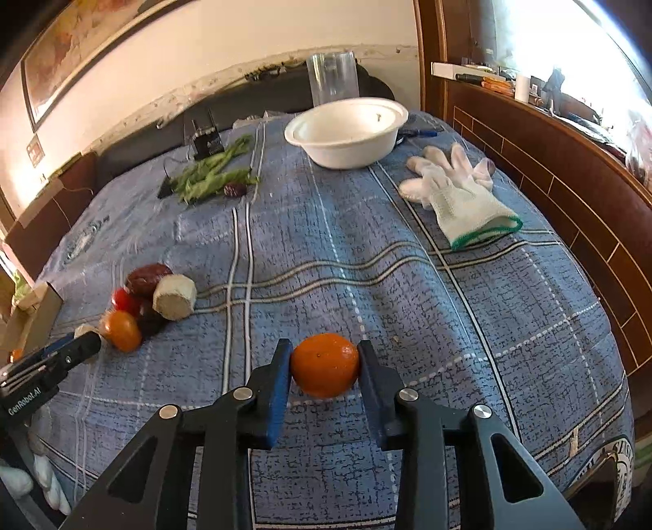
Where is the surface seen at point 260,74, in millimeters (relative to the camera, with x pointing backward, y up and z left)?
(-935, 1068, 317)

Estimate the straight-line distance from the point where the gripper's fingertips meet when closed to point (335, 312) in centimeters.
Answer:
2.8

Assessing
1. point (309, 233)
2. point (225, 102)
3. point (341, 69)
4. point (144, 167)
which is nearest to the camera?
point (309, 233)

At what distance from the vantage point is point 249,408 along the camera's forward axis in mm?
70

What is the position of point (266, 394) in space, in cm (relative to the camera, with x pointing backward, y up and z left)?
(-7.6, -3.8, 1.8)

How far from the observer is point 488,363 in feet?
0.372

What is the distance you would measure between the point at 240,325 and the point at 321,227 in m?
0.098

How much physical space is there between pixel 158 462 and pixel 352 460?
0.288ft

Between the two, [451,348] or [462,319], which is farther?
[462,319]

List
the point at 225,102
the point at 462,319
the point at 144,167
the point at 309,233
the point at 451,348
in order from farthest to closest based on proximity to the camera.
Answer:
1. the point at 225,102
2. the point at 144,167
3. the point at 309,233
4. the point at 462,319
5. the point at 451,348

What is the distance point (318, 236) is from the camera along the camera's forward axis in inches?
7.49

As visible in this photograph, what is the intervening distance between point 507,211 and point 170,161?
63.2cm

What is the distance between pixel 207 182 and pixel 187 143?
111.8cm

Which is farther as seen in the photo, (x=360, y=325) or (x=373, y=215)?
(x=373, y=215)

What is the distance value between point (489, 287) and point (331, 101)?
0.360 m

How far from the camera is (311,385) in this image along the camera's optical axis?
0.103m

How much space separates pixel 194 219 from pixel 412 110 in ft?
1.503

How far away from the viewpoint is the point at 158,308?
153mm

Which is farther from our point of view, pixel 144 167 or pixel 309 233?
pixel 144 167

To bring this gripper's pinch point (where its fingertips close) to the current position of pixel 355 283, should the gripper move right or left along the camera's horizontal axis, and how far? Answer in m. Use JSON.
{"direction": "right", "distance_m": 0.021}

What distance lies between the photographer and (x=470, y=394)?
99mm

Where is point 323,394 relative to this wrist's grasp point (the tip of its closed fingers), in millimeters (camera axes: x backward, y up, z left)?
(25, -14, 0)

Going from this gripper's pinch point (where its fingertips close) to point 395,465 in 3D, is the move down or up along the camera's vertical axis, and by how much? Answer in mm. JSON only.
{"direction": "down", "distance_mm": 49}

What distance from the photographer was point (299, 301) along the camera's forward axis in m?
0.160

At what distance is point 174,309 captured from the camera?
6.19 inches

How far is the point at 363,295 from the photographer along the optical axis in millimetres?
154

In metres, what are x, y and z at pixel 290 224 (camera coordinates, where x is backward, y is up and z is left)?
(-0.201, 0.047, 0.026)
